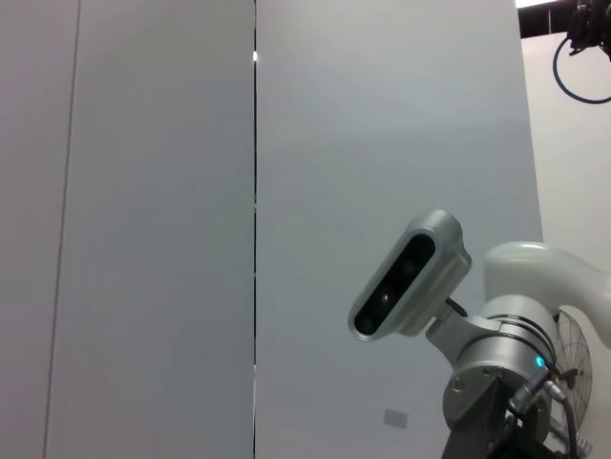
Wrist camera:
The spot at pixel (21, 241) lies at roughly 542 mm from the camera.
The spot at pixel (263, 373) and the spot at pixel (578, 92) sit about 1354 mm from each other.
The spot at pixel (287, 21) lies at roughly 952 mm from the camera.
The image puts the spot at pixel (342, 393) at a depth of 802 mm.
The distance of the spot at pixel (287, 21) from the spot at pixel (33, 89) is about 492 mm.
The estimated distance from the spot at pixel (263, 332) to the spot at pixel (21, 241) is 398 mm.
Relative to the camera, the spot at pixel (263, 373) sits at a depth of 843 mm.
